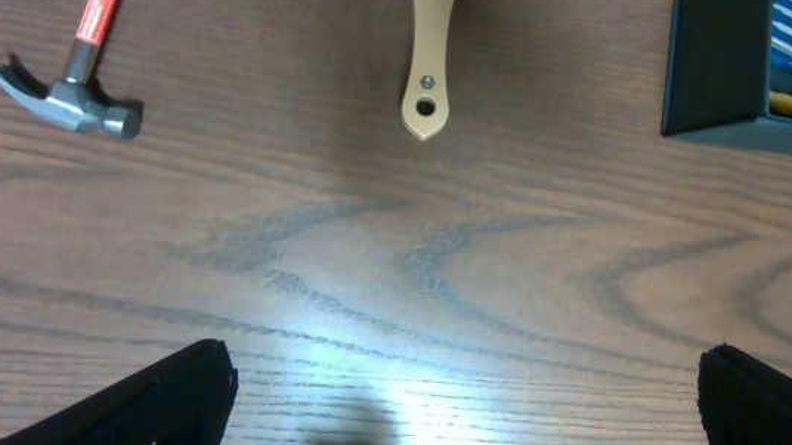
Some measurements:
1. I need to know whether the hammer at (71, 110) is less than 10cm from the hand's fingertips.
no
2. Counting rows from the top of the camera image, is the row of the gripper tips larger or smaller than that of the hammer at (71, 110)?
larger
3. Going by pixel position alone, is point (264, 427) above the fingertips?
no
